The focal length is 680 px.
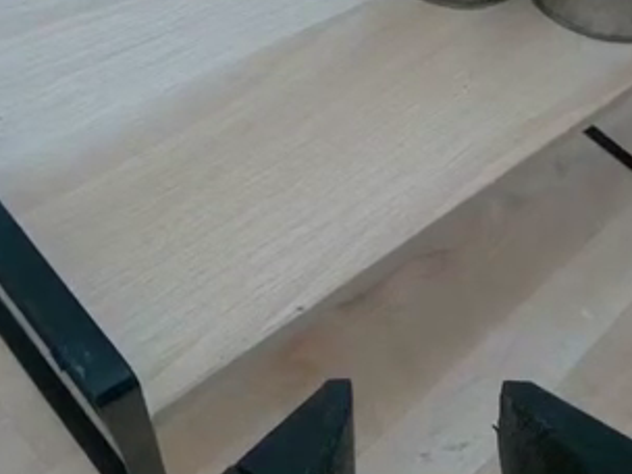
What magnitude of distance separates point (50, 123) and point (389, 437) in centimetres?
21.7

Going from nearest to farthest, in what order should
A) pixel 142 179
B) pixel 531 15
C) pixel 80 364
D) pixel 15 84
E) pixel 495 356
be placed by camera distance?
pixel 80 364, pixel 142 179, pixel 15 84, pixel 531 15, pixel 495 356

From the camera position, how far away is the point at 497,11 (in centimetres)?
32.0

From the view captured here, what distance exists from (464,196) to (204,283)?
10.1 cm

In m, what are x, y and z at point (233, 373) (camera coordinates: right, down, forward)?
(-0.025, 0.042, 0.208)

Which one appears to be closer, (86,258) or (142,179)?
(86,258)

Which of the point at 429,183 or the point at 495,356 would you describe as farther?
the point at 495,356

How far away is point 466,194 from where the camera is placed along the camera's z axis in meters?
0.251

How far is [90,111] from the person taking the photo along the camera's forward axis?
0.837ft

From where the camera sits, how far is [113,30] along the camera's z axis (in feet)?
0.928

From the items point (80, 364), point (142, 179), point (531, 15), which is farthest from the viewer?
point (531, 15)

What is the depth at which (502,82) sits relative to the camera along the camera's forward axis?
290mm

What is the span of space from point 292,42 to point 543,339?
222mm

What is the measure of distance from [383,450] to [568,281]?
166 millimetres

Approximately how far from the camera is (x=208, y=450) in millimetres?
331

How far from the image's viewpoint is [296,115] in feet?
0.870

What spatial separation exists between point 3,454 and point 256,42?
0.737ft

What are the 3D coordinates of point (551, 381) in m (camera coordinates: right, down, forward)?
(0.134, 0.082, 0.369)

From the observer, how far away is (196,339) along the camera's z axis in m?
0.204

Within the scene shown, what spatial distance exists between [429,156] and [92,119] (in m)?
0.125

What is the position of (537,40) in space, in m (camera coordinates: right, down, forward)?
(0.102, -0.090, 0.310)

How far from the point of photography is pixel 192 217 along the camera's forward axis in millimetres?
232

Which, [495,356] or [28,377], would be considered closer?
[28,377]
